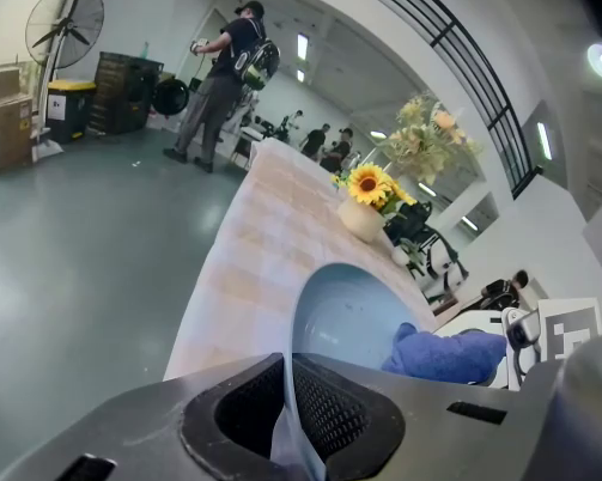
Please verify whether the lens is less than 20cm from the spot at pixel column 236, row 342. yes
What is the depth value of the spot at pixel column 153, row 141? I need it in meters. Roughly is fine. 1.60
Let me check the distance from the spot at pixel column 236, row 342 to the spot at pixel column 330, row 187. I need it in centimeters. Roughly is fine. 67
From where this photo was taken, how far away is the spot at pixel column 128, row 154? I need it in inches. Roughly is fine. 47
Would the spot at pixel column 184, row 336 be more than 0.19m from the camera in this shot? no
